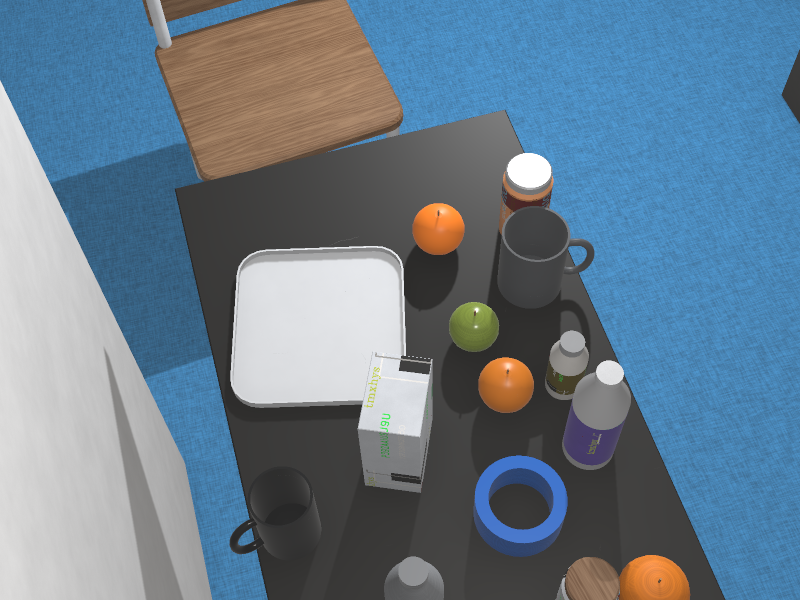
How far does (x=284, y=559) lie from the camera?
129.2 centimetres

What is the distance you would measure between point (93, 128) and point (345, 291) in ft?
5.293

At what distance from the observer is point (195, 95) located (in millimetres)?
2296

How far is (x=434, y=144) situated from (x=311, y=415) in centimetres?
46.9

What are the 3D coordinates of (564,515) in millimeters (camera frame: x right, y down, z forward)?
(190, 249, 1265)

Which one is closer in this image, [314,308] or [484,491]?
[484,491]

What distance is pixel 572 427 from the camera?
50.59 inches

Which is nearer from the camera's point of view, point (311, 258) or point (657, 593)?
point (657, 593)

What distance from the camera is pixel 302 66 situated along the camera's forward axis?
233.2 centimetres

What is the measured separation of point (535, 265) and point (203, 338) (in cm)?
130.7

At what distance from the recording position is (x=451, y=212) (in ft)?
4.847

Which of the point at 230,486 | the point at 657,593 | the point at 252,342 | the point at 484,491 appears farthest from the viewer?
the point at 230,486

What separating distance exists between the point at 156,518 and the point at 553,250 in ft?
2.477

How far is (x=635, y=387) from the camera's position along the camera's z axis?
95.59 inches

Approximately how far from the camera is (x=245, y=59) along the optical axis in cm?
234.7

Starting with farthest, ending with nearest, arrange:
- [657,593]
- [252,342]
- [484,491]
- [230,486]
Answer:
[230,486] → [252,342] → [484,491] → [657,593]

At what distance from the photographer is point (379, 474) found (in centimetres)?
130.4

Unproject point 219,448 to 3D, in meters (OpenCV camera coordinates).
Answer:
(-0.391, 0.322, 2.375)

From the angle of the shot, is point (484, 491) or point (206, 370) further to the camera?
point (206, 370)

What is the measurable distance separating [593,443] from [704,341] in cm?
129.5

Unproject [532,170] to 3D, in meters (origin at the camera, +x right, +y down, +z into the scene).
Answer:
(0.172, -0.168, 1.422)

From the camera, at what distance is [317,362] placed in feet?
4.687

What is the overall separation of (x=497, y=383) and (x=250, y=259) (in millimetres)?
401
